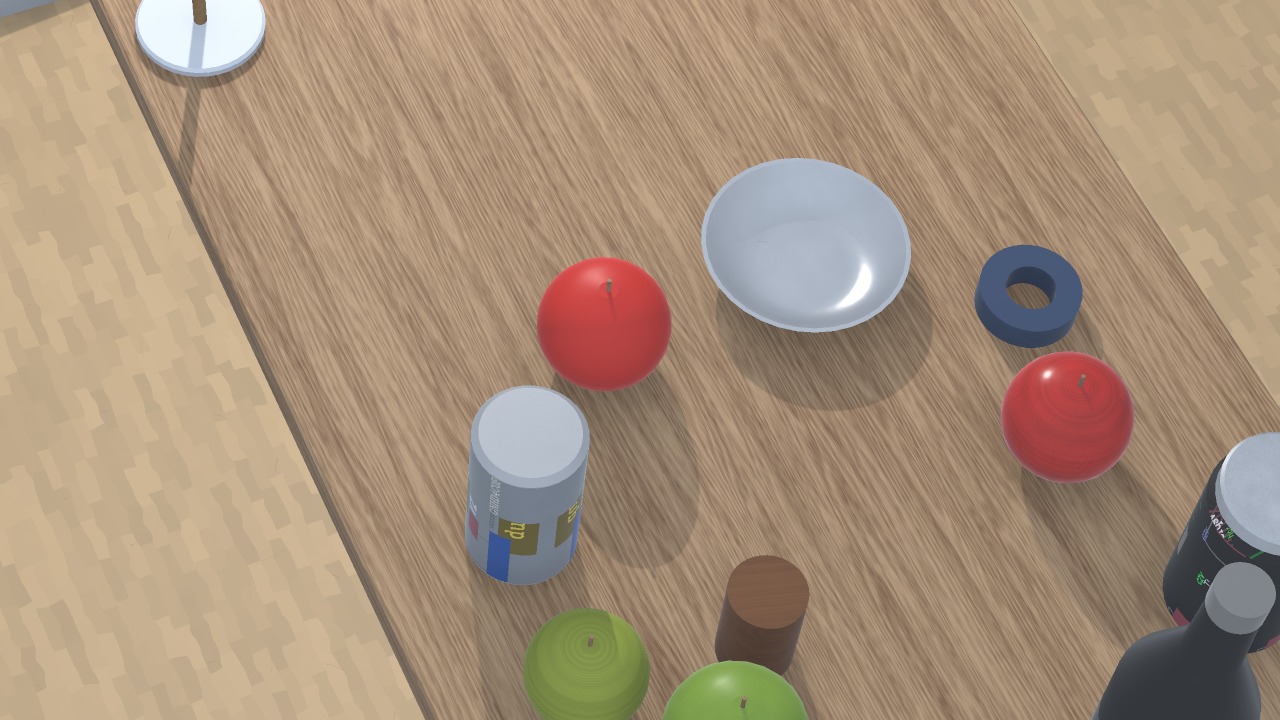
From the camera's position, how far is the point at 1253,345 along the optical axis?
2.966 m

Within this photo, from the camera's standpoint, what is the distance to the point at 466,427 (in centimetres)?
175.4

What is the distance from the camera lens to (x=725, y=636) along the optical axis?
1.655 m

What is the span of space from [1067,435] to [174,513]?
49.76 inches

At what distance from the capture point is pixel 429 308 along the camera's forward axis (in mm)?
1798

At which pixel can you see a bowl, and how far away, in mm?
[806,245], 1840 mm

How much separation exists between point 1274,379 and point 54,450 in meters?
1.210

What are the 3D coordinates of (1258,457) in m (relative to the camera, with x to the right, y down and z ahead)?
(0.345, 0.054, 1.630)

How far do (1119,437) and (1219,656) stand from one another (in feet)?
1.050

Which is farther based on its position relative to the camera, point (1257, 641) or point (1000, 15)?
point (1000, 15)

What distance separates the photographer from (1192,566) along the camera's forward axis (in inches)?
65.77

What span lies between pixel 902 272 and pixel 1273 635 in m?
0.318

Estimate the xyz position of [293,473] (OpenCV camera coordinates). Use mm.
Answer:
(-332, 109, 2798)

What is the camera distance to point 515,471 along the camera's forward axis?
160.0cm

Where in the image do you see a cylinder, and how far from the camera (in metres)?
(762, 613), 1.625 metres

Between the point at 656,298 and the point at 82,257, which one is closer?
the point at 656,298

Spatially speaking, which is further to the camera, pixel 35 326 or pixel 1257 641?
pixel 35 326

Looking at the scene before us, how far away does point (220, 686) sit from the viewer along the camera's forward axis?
2673mm

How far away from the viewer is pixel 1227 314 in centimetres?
298.3
